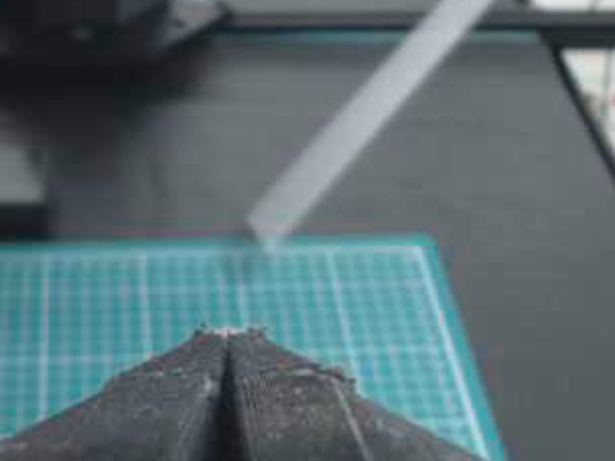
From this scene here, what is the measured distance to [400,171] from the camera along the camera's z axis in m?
0.73

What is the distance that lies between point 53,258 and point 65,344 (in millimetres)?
64

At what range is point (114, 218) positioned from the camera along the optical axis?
674 mm

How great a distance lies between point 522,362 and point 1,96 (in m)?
0.34

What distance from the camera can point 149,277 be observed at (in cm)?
63.9

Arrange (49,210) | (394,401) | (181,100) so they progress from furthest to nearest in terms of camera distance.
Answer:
(181,100)
(49,210)
(394,401)

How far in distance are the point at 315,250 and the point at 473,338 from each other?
0.10 m

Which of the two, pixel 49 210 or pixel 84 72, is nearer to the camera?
pixel 49 210

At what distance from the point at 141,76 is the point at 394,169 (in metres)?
0.17

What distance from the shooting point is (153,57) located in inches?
30.51

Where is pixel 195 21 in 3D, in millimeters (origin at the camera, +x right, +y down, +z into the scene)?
(-69, -129, 803)

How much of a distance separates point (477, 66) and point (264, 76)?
0.14 meters

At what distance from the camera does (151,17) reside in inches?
31.55

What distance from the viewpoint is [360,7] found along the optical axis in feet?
2.88

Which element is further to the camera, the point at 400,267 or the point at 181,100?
the point at 181,100

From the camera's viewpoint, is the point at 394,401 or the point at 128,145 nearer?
the point at 394,401

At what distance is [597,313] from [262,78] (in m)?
0.26

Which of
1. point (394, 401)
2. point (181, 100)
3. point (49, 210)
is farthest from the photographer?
point (181, 100)

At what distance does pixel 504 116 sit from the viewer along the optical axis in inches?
31.06

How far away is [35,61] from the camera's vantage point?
2.492 ft

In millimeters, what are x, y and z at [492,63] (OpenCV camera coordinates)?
(117, -106, 835)

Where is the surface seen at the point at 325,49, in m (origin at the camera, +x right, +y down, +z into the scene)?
(0.011, -0.115, 0.830)

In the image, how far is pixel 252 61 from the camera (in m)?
0.81
